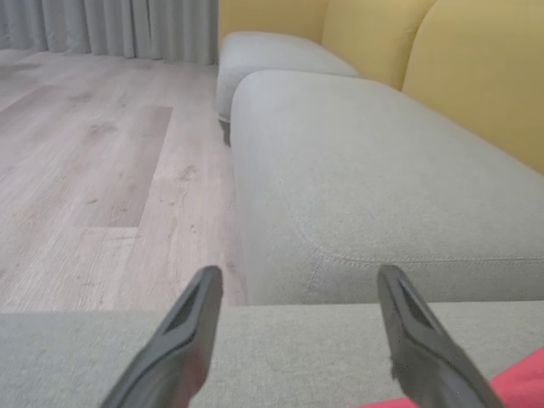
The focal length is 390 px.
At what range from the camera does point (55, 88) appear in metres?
2.251

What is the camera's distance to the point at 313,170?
0.620 m

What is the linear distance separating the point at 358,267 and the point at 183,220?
766 millimetres

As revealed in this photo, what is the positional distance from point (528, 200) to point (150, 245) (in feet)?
2.724

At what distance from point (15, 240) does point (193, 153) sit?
0.742 metres

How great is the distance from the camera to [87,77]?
8.288 ft

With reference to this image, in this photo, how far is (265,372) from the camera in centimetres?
24.7

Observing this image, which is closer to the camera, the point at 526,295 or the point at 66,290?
the point at 526,295

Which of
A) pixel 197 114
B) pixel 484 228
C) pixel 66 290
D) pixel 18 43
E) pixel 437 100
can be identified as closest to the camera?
pixel 484 228

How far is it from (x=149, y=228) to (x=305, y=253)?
2.341ft

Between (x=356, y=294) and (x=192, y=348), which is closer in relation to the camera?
(x=192, y=348)

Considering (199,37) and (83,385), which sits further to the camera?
(199,37)

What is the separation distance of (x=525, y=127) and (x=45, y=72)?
2645 millimetres

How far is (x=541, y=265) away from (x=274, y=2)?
2.443 m

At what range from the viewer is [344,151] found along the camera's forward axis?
2.215ft

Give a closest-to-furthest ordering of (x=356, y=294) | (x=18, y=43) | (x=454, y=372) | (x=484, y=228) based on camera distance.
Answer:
(x=454, y=372) < (x=356, y=294) < (x=484, y=228) < (x=18, y=43)

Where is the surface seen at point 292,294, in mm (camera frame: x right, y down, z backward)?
(26, 112, -478)

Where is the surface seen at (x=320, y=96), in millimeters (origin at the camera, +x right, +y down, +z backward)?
(125, -267, -1016)

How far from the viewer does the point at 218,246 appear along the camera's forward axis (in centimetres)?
103.2

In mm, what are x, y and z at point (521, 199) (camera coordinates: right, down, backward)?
(383, -9, -576)

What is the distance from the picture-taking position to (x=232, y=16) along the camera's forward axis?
2.640 metres

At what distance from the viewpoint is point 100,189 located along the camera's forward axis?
125.8 centimetres

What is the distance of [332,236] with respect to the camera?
0.479 meters
